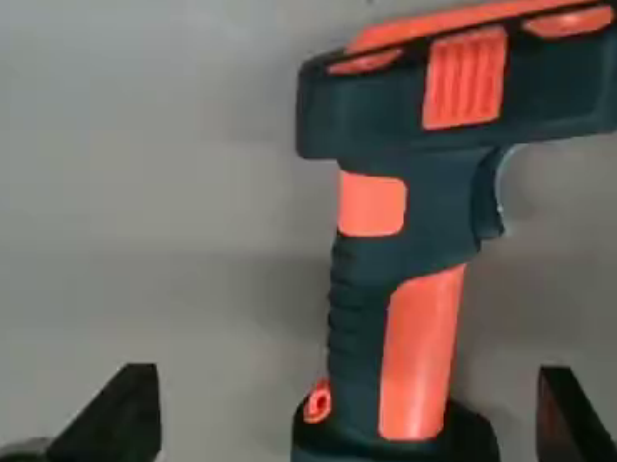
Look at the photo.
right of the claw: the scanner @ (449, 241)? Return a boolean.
True

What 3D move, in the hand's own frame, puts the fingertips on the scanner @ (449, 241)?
2.7 cm to the right / 2.1 cm up / 5.2 cm forward

